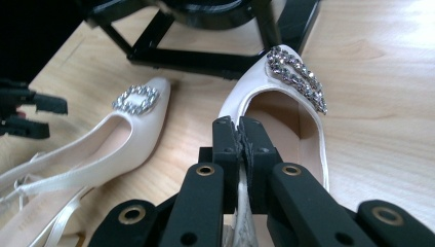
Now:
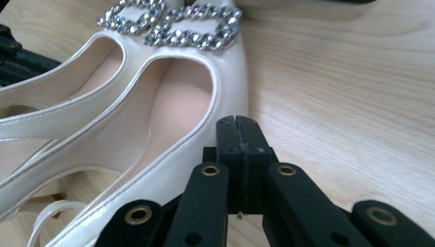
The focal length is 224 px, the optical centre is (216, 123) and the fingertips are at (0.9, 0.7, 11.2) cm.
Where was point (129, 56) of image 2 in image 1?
[136, 128]
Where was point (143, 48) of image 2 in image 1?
[145, 123]
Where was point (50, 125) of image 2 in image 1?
[87, 176]
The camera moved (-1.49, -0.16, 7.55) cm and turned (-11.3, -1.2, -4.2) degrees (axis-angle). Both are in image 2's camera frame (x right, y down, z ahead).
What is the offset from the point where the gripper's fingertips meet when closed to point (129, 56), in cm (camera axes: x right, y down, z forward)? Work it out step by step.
Match in image 1: (136, 128)
Lens distortion: small
Without the rotation = (136, 128) rotated by (11.3, 1.2, 4.2) degrees = (141, 78)
Parallax in y = 78 - 56 = 22 px
Pixels from centre = 78 - 123 = -45 px
Depth = (focal length × move down - pixels from centre × move ahead) / parallax = (224 × (-0.16) - (-45) × 7.55) / 22 = (-35.84 - (-339.75)) / 22 = 303.91 / 22 = 13.8 cm
Right of the camera = (x - centre x) × depth / focal length = (129 - 216) × 13.8 / 224 = -5.4 cm
Down from the camera = (y - centre y) × depth / focal length = (56 - 123) × 13.8 / 224 = -4.1 cm
Offset = (right, down, depth) - fingertips = (-5.4, -4.1, 13.8) - (0.9, 0.7, 11.2) = (-6.3, -4.8, 2.6) cm
Between the fingers? no
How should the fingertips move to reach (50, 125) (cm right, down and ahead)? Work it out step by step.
Match in image 1: (87, 176)
Lens distortion: small
Without the rotation = (87, 176) rotated by (11.3, 1.2, 4.2) degrees = (94, 122)
Parallax in x = 94 - 50 = 44 px
Pixels from centre = 94 - 216 = -122 px
Depth = (focal length × move right - pixels from centre × move ahead) / parallax = (224 × (-1.49) - (-122) × 7.55) / 44 = (-333.76 - (-921.1)) / 44 = 587.34 / 44 = 13.3 cm
Right of the camera = (x - centre x) × depth / focal length = (50 - 216) × 13.3 / 224 = -9.9 cm
Down from the camera = (y - centre y) × depth / focal length = (125 - 123) × 13.3 / 224 = 0.1 cm
Offset = (right, down, depth) - fingertips = (-9.9, 0.1, 13.3) - (0.9, 0.7, 11.2) = (-10.8, -0.6, 2.1) cm
Between the fingers? no
